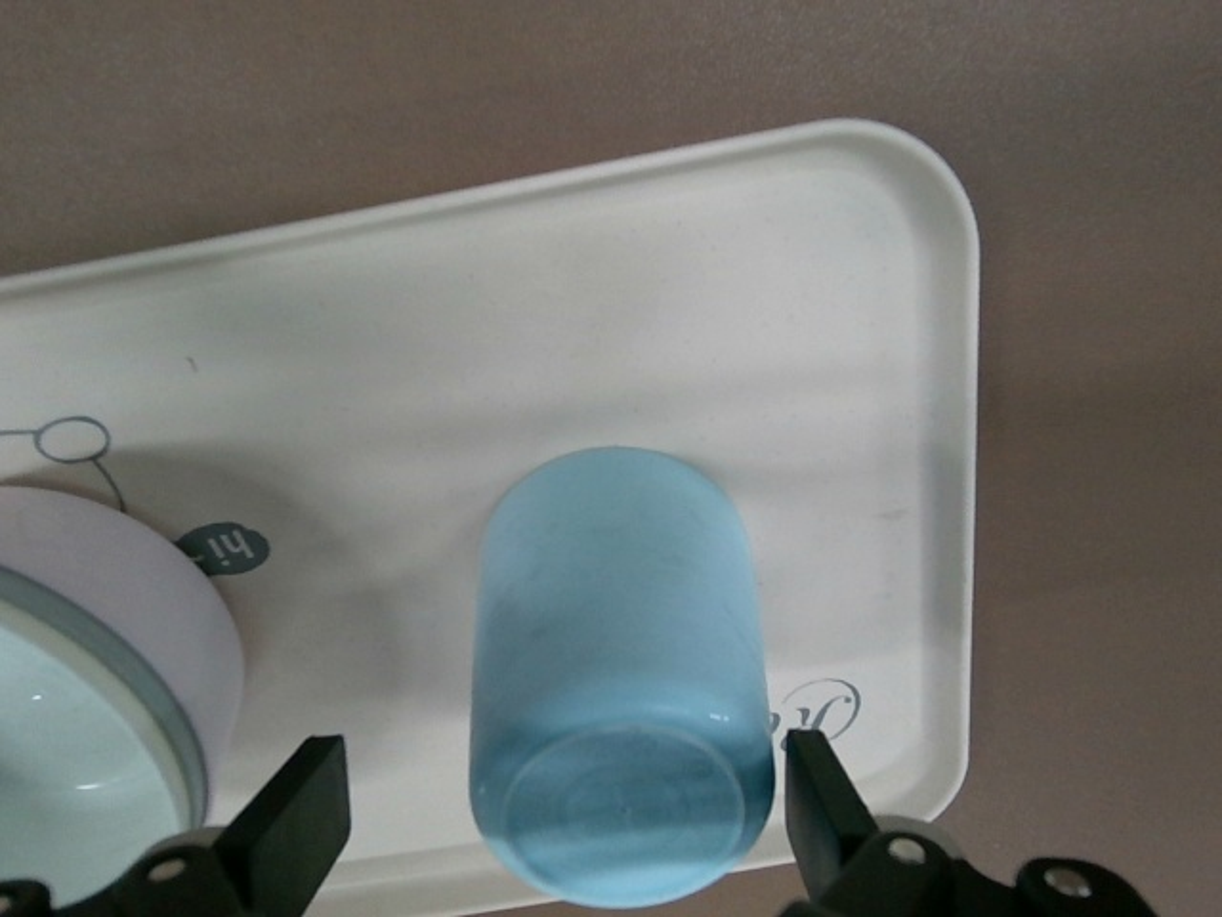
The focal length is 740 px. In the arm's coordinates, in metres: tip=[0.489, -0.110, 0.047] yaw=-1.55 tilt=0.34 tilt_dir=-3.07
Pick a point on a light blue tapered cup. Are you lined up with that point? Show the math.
Light blue tapered cup: at (623, 698)
Going straight down, the gripper lands at: (570, 746)
Error right in the picture ≈ 0.012 m
Error up in the picture ≈ 0.039 m
Picture right, in the arm's axes = (cos(yaw), sin(yaw)) = (cos(-1.55), sin(-1.55)) = (0.021, -1.000)
Picture up, in the arm's axes = (-sin(yaw), cos(yaw)) = (1.000, 0.021)
Move = error right × picture right + error up × picture up = 0.012 × (0.021, -1.000) + 0.039 × (1.000, 0.021) = (0.039, -0.011) m
New position = tip + move = (0.489, -0.110) + (0.039, -0.011) = (0.528, -0.121) m
Length of the move = √(0.039² + (-0.011)²) = 0.041 m
Lined up (within 0.02 m)? 0.041 ≥ 0.02, so no
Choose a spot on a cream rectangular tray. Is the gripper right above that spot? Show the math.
Cream rectangular tray: at (842, 323)
Going straight down, the gripper lands at: (570, 746)
Error right in the picture ≈ 0.069 m
Error up in the picture ≈ 0.081 m
Picture right, in the arm's axes = (cos(yaw), sin(yaw)) = (cos(-1.55), sin(-1.55)) = (0.021, -1.000)
Picture up, in the arm's axes = (-sin(yaw), cos(yaw)) = (1.000, 0.021)
Move = error right × picture right + error up × picture up = 0.069 × (0.021, -1.000) + 0.081 × (1.000, 0.021) = (0.082, -0.067) m
New position = tip + move = (0.489, -0.110) + (0.082, -0.067) = (0.571, -0.177) m
Length of the move = √(0.082² + (-0.067)²) = 0.106 m
Lined up (within 0.02 m)? 0.106 ≥ 0.02, so no
